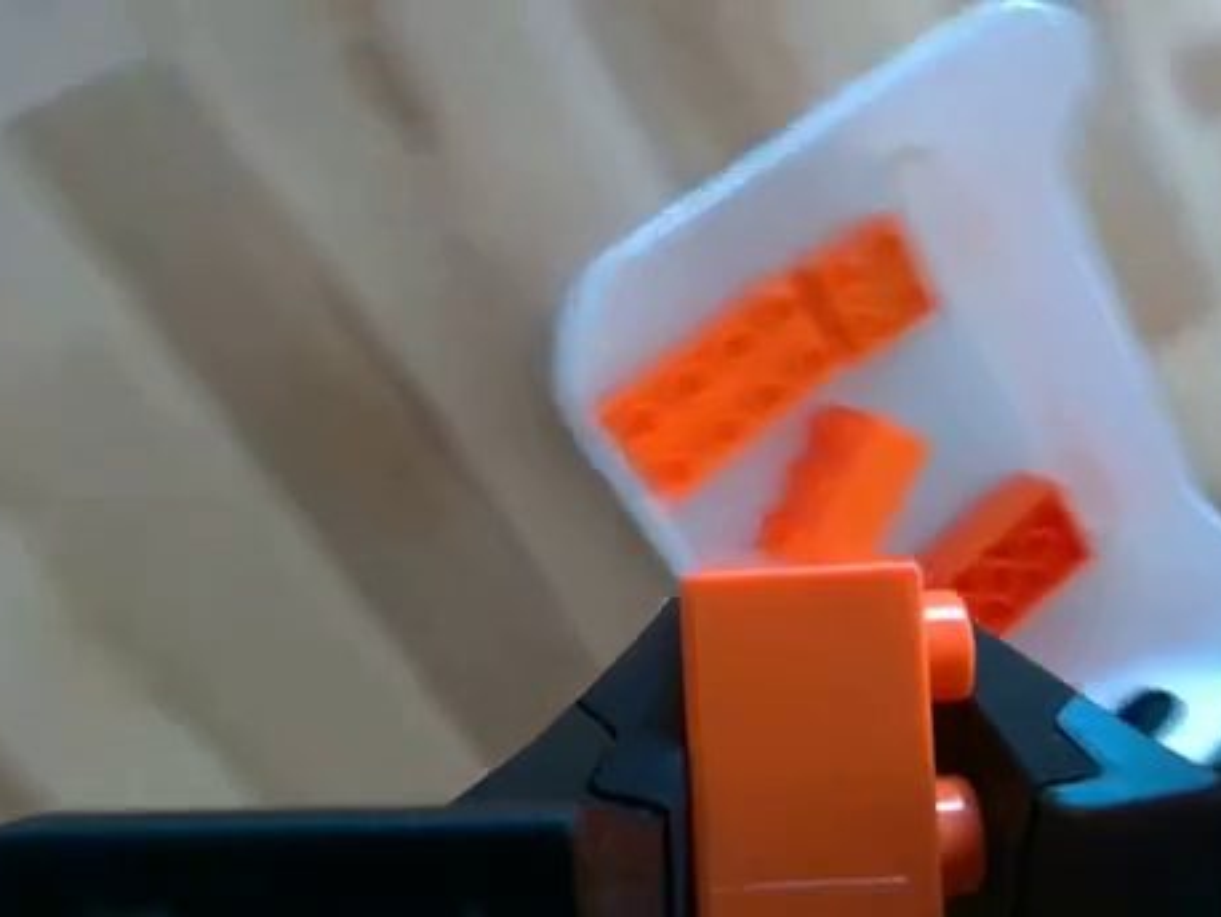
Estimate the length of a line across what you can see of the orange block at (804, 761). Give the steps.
Actual size ≈ 2.0 cm
Edges: (689, 761), (934, 761)
Size in pixels = 934 - 689 = 245 px
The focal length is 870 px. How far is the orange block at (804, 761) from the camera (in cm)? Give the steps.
Distance = focal length × actual size / size in pixels = 870 × 2.0 / 245 = 7.1 cm
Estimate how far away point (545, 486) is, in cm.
24.3
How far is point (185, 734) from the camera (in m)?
0.222
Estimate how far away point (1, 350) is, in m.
0.196
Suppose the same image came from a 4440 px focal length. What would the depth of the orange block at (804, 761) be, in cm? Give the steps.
Distance = focal length × actual size / size in pixels = 4440 × 2.0 / 245 = 36.2 cm
